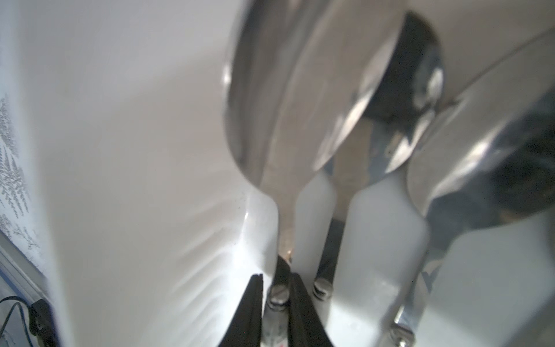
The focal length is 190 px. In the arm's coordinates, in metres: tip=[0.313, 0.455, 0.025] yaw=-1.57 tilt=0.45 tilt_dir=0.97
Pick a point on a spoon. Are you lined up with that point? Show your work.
Spoon: pixel (480, 176)
Going straight down, the gripper lands at: (278, 280)
Offset right in the picture ≈ 0.066 m
Offset up in the picture ≈ 0.057 m
Picture right, in the arm's axes = (cos(yaw), sin(yaw)) = (cos(-1.57), sin(-1.57)) = (0.001, -1.000)
Picture up, in the arm's axes = (-sin(yaw), cos(yaw)) = (1.000, 0.001)
Move = offset right · picture right + offset up · picture up = 0.066 · (0.001, -1.000) + 0.057 · (1.000, 0.001) = (0.057, -0.066) m
New position = tip + move = (0.313, 0.455) + (0.057, -0.066) = (0.370, 0.389) m
Distance to move = √(0.057² + (-0.066)²) = 0.087 m
Lined up (within 0.02 m)? 0.087 ≥ 0.02, so no
